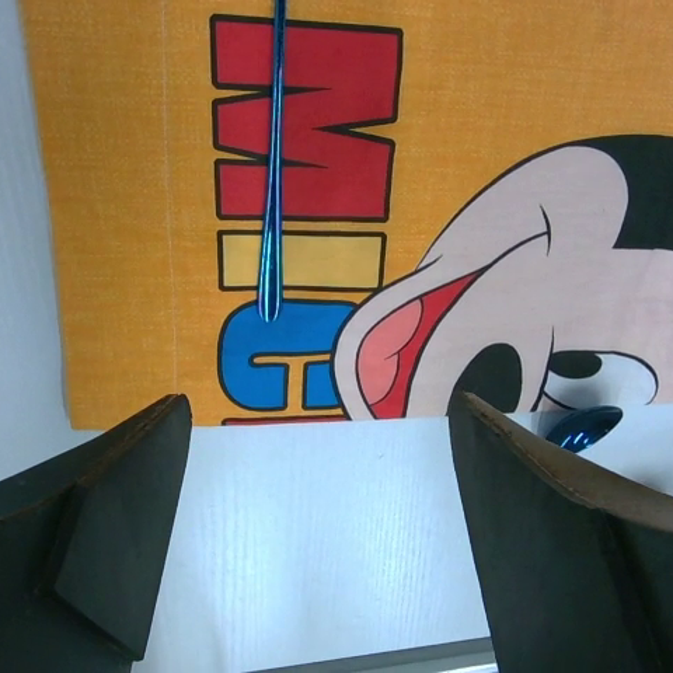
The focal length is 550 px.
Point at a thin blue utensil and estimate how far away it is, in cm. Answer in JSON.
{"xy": [271, 244], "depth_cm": 23.8}
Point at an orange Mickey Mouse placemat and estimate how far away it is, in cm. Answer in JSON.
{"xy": [520, 211], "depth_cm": 25.0}
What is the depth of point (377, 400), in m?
0.280
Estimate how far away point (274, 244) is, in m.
0.238
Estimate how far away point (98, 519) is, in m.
0.090
